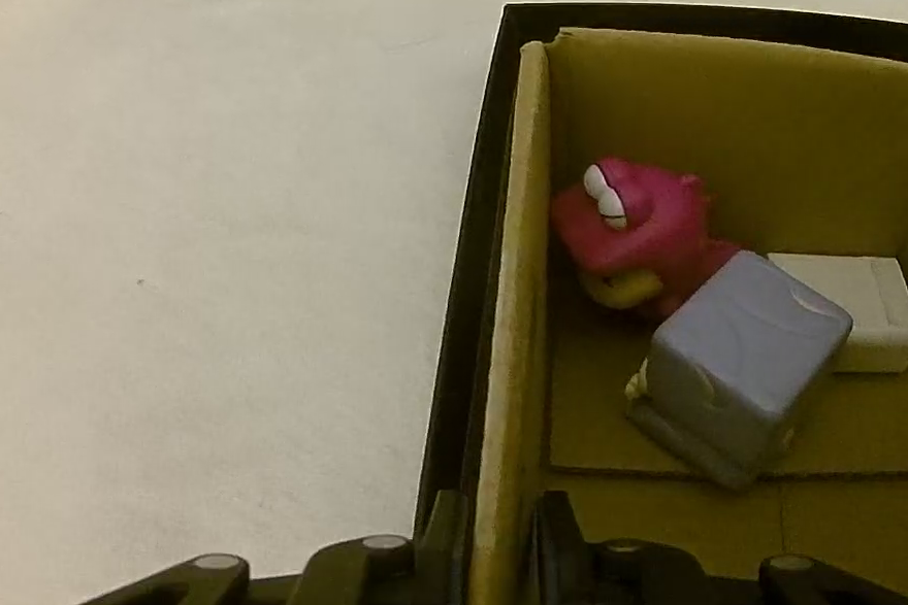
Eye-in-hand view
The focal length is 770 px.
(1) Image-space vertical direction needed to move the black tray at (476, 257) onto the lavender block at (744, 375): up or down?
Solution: Down.
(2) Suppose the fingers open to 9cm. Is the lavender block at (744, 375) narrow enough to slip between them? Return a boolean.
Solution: True
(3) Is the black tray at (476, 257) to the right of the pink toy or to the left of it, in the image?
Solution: Left.
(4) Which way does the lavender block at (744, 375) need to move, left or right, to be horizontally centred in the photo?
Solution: Left.
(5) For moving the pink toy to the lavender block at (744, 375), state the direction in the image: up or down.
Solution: Down.
